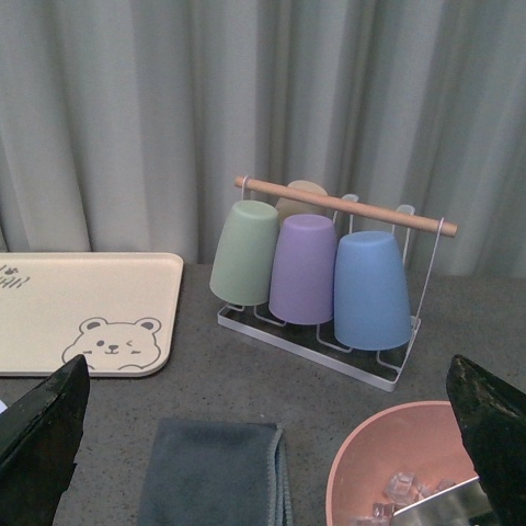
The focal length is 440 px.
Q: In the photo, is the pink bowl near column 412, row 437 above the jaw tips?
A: No.
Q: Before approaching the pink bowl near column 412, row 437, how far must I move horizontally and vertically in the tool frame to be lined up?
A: 13.7 cm right, 21.0 cm down.
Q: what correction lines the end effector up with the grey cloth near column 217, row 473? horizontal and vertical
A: 1.4 cm left, 27.2 cm down.
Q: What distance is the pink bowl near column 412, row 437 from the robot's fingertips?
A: 29.1 cm.
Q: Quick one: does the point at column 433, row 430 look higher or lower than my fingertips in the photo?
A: Lower.
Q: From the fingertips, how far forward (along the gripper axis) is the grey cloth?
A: 16.0 cm.
